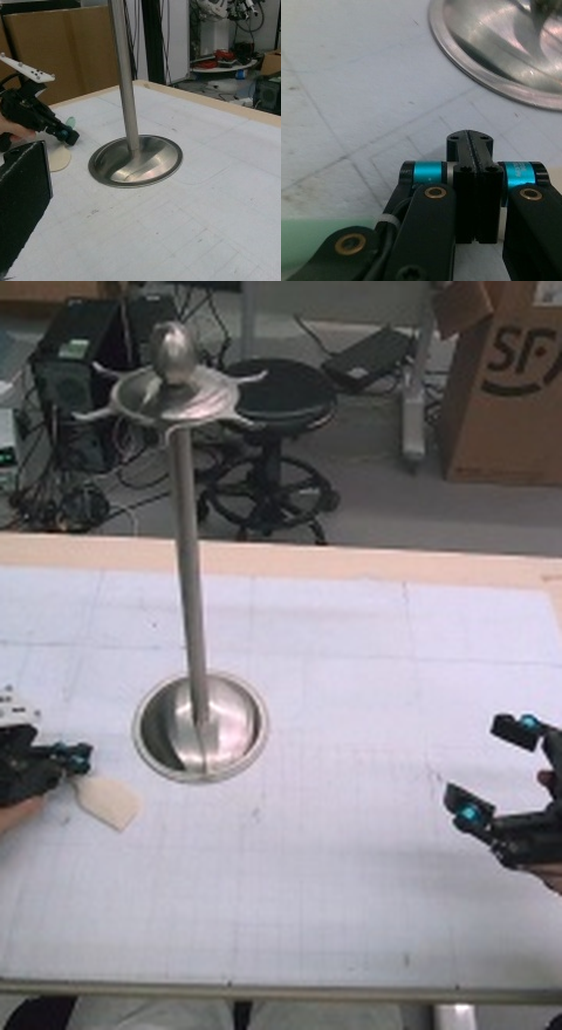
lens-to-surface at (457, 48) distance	15 cm
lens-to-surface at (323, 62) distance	14 cm
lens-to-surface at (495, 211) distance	7 cm
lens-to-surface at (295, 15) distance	16 cm
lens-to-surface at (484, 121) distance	13 cm
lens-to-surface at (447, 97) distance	13 cm
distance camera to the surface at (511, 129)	13 cm
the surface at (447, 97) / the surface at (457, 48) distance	4 cm
